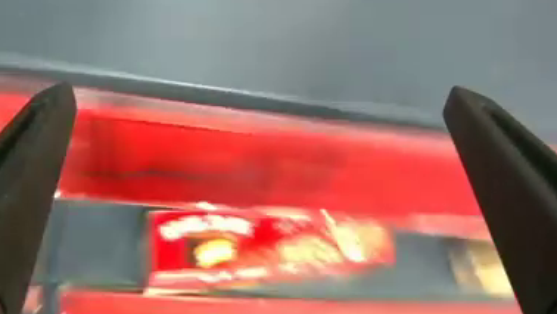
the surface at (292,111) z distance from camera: 0.172 m
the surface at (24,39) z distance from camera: 0.149 m
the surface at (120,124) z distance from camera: 0.154 m
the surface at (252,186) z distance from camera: 0.183 m
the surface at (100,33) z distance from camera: 0.159 m
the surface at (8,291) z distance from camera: 0.081 m
